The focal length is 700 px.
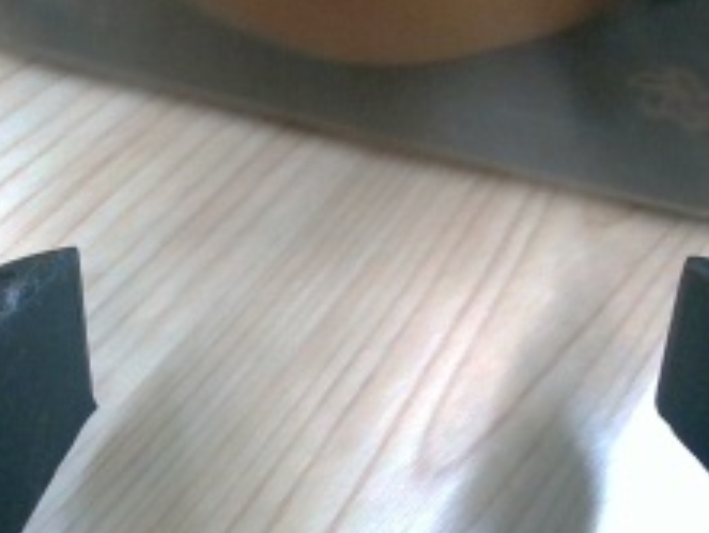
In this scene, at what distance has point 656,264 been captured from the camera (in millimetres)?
133

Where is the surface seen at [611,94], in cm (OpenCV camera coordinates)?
(4.2, -2.8, 11.8)

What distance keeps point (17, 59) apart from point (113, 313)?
0.062 metres

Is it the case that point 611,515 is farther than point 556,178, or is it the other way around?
point 556,178

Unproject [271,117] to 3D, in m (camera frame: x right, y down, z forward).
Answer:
(-0.017, -0.030, 0.138)

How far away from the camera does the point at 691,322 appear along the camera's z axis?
0.091 m

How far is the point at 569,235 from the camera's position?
134mm

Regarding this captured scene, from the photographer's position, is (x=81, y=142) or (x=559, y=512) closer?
(x=559, y=512)

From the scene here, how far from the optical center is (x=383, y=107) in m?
0.129

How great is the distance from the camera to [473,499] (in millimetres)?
108

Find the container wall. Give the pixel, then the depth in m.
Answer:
(627, 123), 0.122 m

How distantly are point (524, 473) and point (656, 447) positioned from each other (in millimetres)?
23

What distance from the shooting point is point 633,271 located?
132 millimetres

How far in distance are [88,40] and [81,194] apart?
0.029m

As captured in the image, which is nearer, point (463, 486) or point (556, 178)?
point (463, 486)

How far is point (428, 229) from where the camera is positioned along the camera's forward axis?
13.1cm

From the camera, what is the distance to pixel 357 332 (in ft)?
0.390

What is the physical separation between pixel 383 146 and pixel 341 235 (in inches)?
0.89
